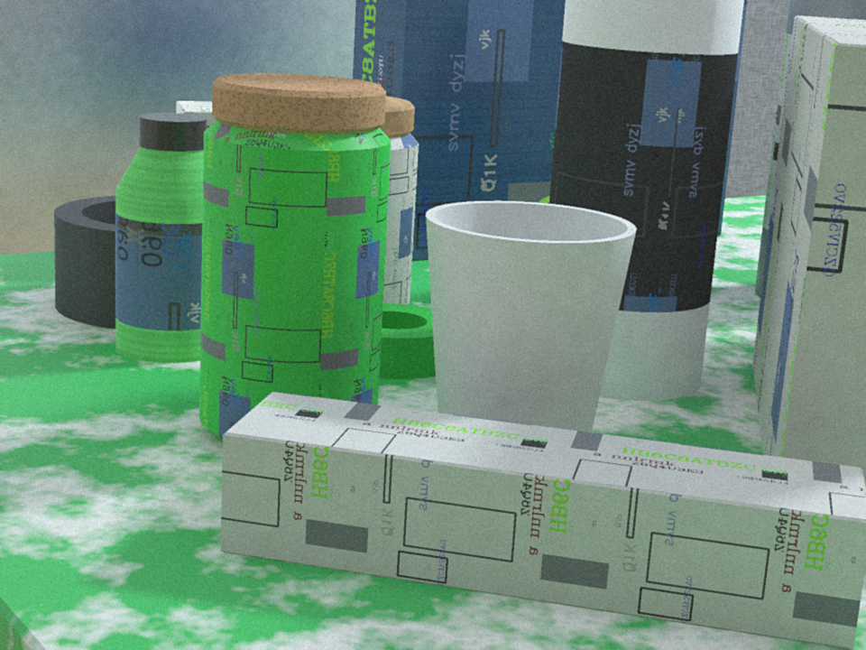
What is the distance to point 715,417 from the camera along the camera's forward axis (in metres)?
0.609

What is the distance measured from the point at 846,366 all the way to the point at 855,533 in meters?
0.084

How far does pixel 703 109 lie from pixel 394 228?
0.177 metres

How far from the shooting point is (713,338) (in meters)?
0.735

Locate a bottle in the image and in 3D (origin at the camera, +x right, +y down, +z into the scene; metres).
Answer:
(161, 242), at (-0.119, -0.036, 0.624)

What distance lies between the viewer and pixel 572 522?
1.375ft

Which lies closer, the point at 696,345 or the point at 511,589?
the point at 511,589

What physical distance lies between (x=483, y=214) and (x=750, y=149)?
3841 mm

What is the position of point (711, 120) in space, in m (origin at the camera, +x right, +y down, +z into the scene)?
(0.117, -0.086, 0.602)

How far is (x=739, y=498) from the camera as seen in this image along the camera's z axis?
40.9cm

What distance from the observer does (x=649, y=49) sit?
0.586 metres

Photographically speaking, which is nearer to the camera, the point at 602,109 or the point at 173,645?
the point at 173,645

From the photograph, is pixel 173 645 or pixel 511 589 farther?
pixel 511 589

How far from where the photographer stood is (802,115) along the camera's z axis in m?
0.546

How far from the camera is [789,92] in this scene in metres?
0.629

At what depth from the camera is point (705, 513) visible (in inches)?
16.11

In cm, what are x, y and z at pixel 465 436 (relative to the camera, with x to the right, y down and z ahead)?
(1.0, 3.5, 44.7)

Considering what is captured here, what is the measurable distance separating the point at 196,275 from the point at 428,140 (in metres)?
0.257

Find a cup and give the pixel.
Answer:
(524, 309)
